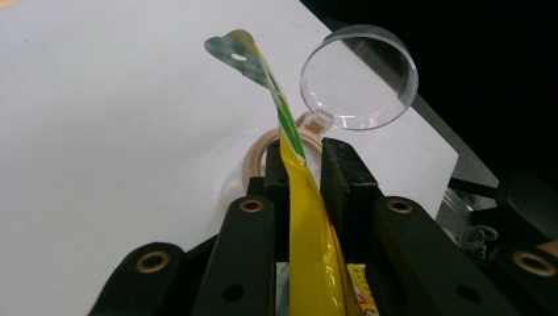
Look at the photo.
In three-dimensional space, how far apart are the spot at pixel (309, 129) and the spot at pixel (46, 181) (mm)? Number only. 220
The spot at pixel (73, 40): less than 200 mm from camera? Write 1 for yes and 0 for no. 0
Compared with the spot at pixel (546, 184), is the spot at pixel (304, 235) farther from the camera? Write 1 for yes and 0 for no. 0
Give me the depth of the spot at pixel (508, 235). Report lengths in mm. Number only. 383
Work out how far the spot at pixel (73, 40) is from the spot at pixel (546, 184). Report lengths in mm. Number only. 605
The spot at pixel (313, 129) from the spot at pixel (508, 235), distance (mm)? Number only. 341
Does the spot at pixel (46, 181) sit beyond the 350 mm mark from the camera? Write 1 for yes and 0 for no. 0
